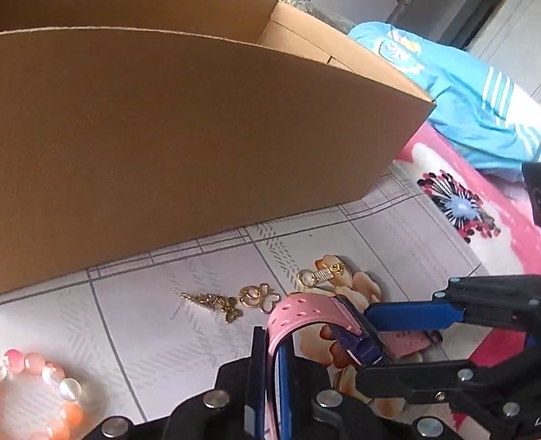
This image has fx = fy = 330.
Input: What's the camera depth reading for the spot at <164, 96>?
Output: 9.4 centimetres
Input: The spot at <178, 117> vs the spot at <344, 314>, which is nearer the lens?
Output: the spot at <178, 117>
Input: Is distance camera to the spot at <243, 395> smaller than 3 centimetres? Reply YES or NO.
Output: NO
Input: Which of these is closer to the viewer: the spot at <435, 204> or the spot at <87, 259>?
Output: the spot at <87, 259>
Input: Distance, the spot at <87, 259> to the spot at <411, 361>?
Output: 20.0 centimetres
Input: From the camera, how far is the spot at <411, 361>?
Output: 18.4 centimetres
